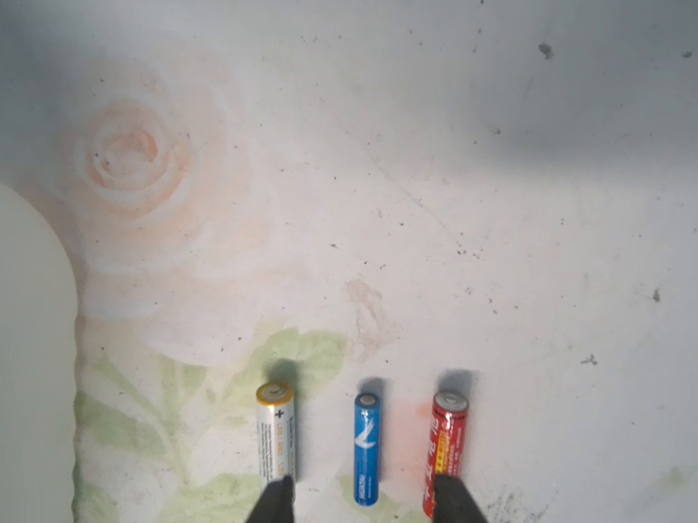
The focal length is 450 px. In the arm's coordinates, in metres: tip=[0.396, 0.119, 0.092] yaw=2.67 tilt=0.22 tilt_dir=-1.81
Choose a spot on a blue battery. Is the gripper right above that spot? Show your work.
Blue battery: pixel (366, 401)
Where the gripper would land: (362, 321)
Gap right in the picture ≈ 0.002 m
Gap up in the picture ≈ -0.029 m
Picture right, in the arm's axes = (cos(yaw), sin(yaw)) = (cos(2.67), sin(2.67)) = (-0.891, 0.454)
Picture up, in the arm's axes = (-sin(yaw), cos(yaw)) = (-0.454, -0.891)
Move = gap right × picture right + gap up × picture up = 0.002 × (-0.891, 0.454) + (-0.029) × (-0.454, -0.891) = (0.011, 0.027) m
Target = tip + move = (0.396, 0.119) + (0.011, 0.027) = (0.407, 0.146) m
Distance to move = √(0.011² + 0.027²) = 0.029 m
Lined up (within 0.02 m)? 0.029 ≥ 0.02, so no
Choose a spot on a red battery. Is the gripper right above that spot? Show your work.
Red battery: pixel (450, 404)
Where the gripper would land: (362, 321)
Gap right in the picture ≈ 0.034 m
Gap up in the picture ≈ -0.027 m
Picture right, in the arm's axes = (cos(yaw), sin(yaw)) = (cos(2.67), sin(2.67)) = (-0.891, 0.454)
Picture up, in the arm's axes = (-sin(yaw), cos(yaw)) = (-0.454, -0.891)
Move = gap right × picture right + gap up × picture up = 0.034 × (-0.891, 0.454) + (-0.027) × (-0.454, -0.891) = (-0.018, 0.039) m
Target = tip + move = (0.396, 0.119) + (-0.018, 0.039) = (0.378, 0.158) m
Distance to move = √((-0.018)² + 0.039²) = 0.043 m
Lined up (within 0.02 m)? 0.043 ≥ 0.02, so no
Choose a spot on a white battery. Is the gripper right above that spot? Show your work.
White battery: pixel (276, 413)
Where the gripper would land: (362, 321)
Gap right in the picture ≈ -0.032 m
Gap up in the picture ≈ -0.031 m
Picture right, in the arm's axes = (cos(yaw), sin(yaw)) = (cos(2.67), sin(2.67)) = (-0.891, 0.454)
Picture up, in the arm's axes = (-sin(yaw), cos(yaw)) = (-0.454, -0.891)
Move = gap right × picture right + gap up × picture up = -0.032 × (-0.891, 0.454) + (-0.031) × (-0.454, -0.891) = (0.043, 0.013) m
Target = tip + move = (0.396, 0.119) + (0.043, 0.013) = (0.439, 0.132) m
Distance to move = √(0.043² + 0.013²) = 0.045 m
Lined up (within 0.02 m)? 0.045 ≥ 0.02, so no
